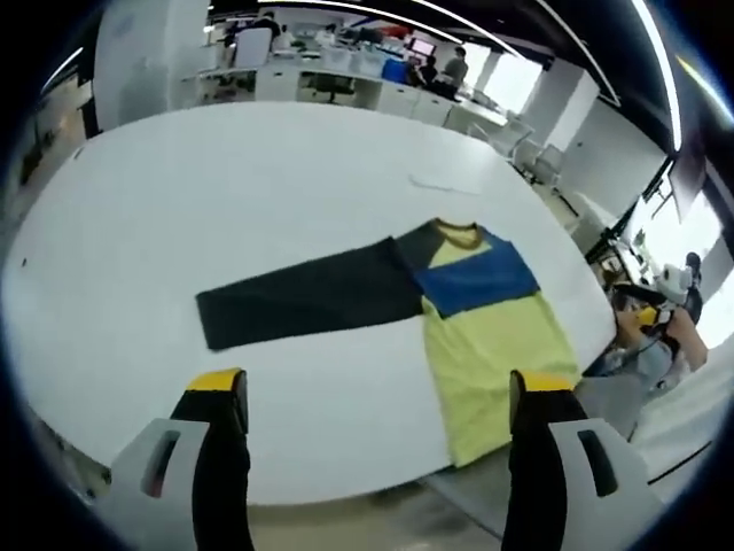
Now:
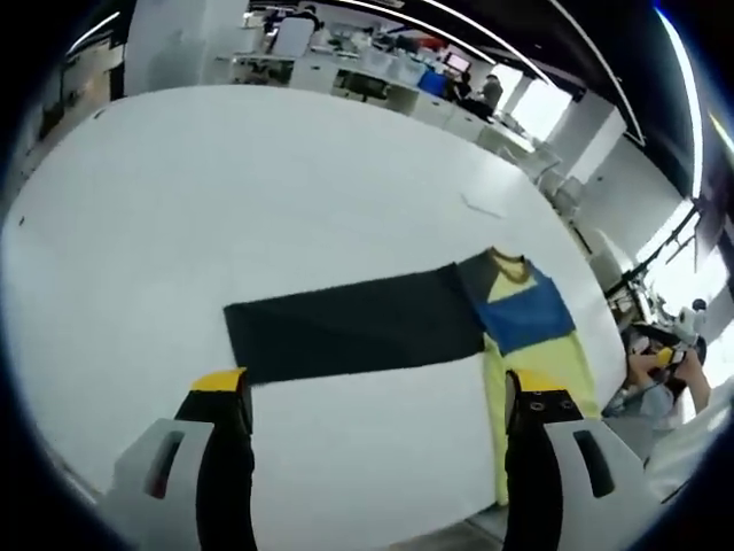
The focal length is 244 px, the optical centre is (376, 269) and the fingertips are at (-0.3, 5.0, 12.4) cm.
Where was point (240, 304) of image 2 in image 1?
[208, 291]
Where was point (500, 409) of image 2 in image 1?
[444, 367]
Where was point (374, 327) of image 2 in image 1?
[314, 298]
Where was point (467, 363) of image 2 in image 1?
[406, 324]
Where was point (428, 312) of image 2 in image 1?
[364, 282]
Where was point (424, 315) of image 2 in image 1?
[360, 284]
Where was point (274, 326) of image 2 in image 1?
[234, 306]
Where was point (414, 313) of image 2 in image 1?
[350, 284]
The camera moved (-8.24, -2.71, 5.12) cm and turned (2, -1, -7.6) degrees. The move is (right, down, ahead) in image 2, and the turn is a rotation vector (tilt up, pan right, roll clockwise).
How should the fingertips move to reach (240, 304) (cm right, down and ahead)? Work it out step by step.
In image 1: (208, 291)
Lens distortion: too large to triangulate
Depth ≈ 23.0 cm
Right of the camera ≈ -14.7 cm
Down from the camera ≈ 3.7 cm
From the fingertips = (right, down, depth) − fingertips = (-14.7, 3.7, 23.0) − (-0.3, 5.0, 12.4) = (-14.4, -1.3, 10.6) cm
Is that point where the fingertips would close? no
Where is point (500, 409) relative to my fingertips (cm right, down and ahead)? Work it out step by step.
In image 1: (444, 367)
Lens distortion: too large to triangulate
Depth ≈ 25.2 cm
Right of the camera ≈ 16.3 cm
Down from the camera ≈ 18.4 cm
From the fingertips = (right, down, depth) − fingertips = (16.3, 18.4, 25.2) − (-0.3, 5.0, 12.4) = (16.6, 13.4, 12.8) cm
Is that point where the fingertips would close? no
